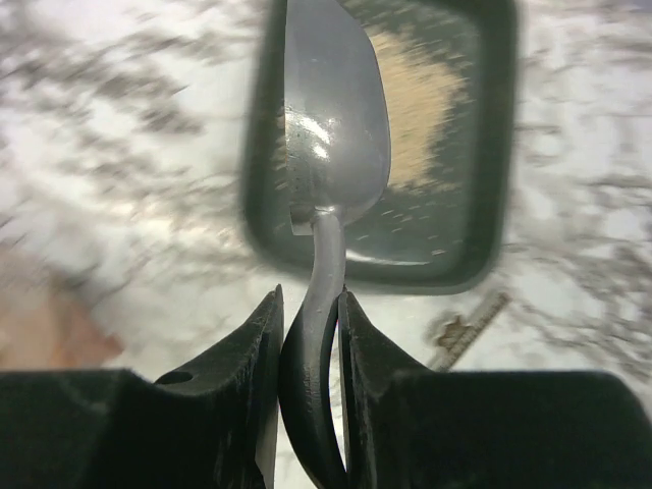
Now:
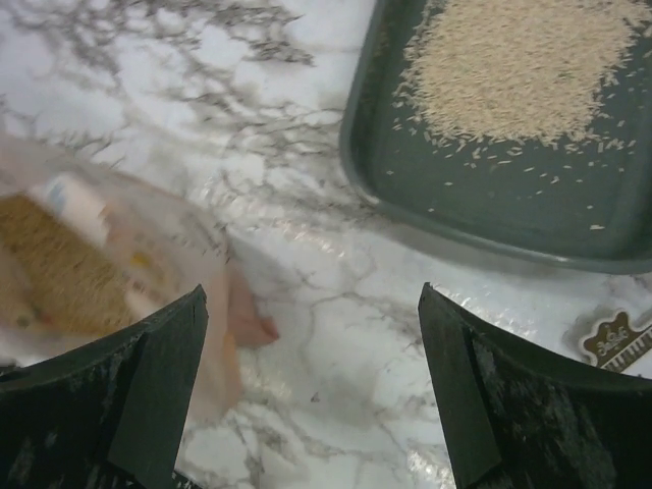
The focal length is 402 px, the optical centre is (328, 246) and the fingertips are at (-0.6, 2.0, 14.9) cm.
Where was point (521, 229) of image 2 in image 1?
[384, 260]
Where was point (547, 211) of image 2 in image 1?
[401, 244]
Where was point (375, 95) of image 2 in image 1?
[262, 161]
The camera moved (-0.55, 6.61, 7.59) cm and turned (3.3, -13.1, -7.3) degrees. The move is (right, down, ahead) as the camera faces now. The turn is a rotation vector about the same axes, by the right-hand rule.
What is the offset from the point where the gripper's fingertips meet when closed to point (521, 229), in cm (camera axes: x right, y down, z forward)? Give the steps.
In image 1: (384, 260)
Lens distortion: small
Corrected for the turn = (384, 260) rotated by (-3.3, 13.1, 7.3) degrees = (479, 298)
Shift in y = 298 - 229 = 69 px
Pixels from centre = 298 - 246 = 52 px
Depth = (focal length · move down - pixels from centre · move ahead) / shift = (402 · 6.61 - 52 · 7.59) / 69 = (2657.22 - 394.68) / 69 = 2262.54 / 69 = 32.8 cm
Right of the camera ≈ 15.9 cm
Down from the camera ≈ -1.4 cm
From the fingertips = (right, down, depth) - fingertips = (15.9, -1.4, 32.8) - (-0.6, 2.0, 14.9) = (16.5, -3.4, 17.9) cm
Between the fingers? no
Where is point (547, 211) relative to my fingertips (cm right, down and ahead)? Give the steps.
In image 1: (401, 244)
Lens distortion: small
Corrected for the turn = (401, 244) rotated by (-3.3, 13.1, 7.3) degrees = (500, 284)
Shift in y = 284 - 211 = 73 px
Pixels from centre = 284 - 246 = 38 px
Depth = (focal length · move down - pixels from centre · move ahead) / shift = (402 · 6.61 - 38 · 7.59) / 73 = (2657.22 - 288.42) / 73 = 2368.8 / 73 = 32.4 cm
Right of the camera ≈ 17.8 cm
Down from the camera ≈ -2.9 cm
From the fingertips = (right, down, depth) - fingertips = (17.8, -2.9, 32.4) - (-0.6, 2.0, 14.9) = (18.4, -4.9, 17.5) cm
Between the fingers? no
